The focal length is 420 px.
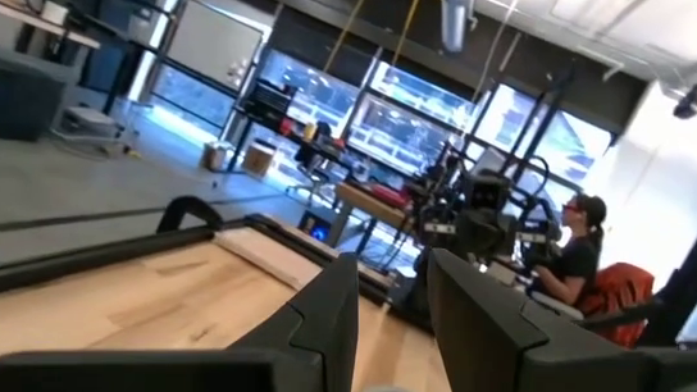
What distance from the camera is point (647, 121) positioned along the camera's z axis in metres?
4.325

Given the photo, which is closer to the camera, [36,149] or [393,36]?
[36,149]

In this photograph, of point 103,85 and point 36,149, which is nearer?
point 36,149

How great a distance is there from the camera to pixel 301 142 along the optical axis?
4893mm

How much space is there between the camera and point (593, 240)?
2351 millimetres

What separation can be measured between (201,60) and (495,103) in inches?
142.85

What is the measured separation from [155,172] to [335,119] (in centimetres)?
209.9

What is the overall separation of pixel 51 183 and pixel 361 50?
351.2cm

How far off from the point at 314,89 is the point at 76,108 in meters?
2.486

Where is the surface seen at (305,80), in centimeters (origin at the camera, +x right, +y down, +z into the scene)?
(-52.1, -141.2, 506.6)

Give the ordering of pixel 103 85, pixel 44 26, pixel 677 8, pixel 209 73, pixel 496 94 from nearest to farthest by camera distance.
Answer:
pixel 44 26 < pixel 677 8 < pixel 103 85 < pixel 496 94 < pixel 209 73

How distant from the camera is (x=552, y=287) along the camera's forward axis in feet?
7.526

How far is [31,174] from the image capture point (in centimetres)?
274.9

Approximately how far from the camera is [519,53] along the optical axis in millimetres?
4768

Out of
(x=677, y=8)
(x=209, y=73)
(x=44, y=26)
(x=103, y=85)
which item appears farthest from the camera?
(x=209, y=73)

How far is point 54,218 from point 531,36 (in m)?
4.887

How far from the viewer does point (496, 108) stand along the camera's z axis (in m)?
4.851

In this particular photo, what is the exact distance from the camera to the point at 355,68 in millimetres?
5010

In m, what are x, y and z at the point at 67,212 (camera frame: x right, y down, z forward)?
(-1.685, 0.096, 2.489)

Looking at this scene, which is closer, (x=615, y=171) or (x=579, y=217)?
(x=579, y=217)

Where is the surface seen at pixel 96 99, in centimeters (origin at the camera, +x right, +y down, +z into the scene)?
(-266.2, -102.4, 439.3)

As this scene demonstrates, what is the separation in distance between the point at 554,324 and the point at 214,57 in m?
5.664

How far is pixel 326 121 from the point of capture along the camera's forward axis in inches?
198.57
